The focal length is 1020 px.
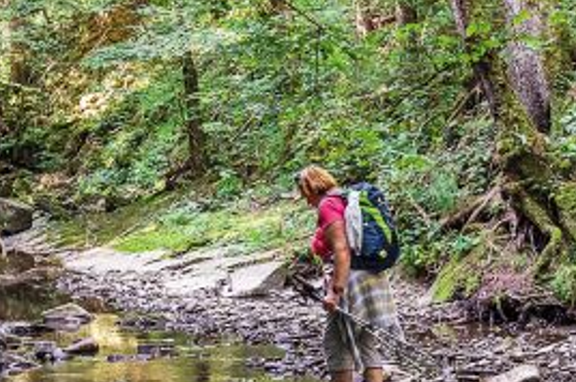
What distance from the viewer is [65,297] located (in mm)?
21251

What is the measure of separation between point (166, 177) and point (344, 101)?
1289 cm

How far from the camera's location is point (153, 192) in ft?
106

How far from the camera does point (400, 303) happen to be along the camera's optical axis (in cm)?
1661

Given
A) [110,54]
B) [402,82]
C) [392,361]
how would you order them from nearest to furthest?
[392,361], [402,82], [110,54]

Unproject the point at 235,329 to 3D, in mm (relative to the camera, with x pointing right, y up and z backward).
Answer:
(-817, -2148, -15613)

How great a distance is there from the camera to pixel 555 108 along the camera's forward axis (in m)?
18.6

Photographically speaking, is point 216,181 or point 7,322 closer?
point 7,322

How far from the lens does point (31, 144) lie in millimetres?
41003

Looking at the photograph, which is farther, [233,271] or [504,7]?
[233,271]

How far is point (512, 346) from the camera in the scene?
12.5 m

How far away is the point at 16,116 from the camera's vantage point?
137 feet

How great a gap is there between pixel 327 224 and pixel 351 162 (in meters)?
11.2

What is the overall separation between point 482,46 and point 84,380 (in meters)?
6.55

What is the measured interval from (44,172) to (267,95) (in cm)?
1669

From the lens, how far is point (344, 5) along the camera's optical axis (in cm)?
2255

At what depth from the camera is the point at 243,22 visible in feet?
30.9

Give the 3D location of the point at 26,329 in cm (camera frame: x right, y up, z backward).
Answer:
(-415, -219, -1587)

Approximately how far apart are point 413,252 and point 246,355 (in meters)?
5.36

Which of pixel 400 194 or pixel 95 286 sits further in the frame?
pixel 95 286

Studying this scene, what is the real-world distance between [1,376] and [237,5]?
594cm

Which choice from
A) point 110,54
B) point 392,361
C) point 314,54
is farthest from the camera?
point 110,54

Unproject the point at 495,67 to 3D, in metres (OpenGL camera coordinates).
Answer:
(3.14, 1.86, -15.79)
